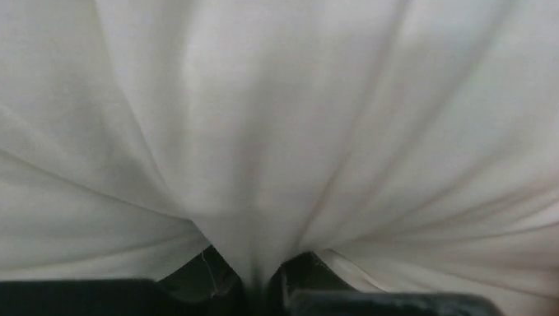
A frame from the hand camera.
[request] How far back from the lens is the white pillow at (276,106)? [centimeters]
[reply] 10.9 centimeters
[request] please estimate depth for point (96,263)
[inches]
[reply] 4.7 inches
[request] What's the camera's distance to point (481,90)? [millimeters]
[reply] 114 millimeters
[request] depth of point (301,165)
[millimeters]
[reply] 109 millimeters
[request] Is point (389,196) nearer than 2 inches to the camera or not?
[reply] No
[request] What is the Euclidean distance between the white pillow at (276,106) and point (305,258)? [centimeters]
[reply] 4.6 centimeters
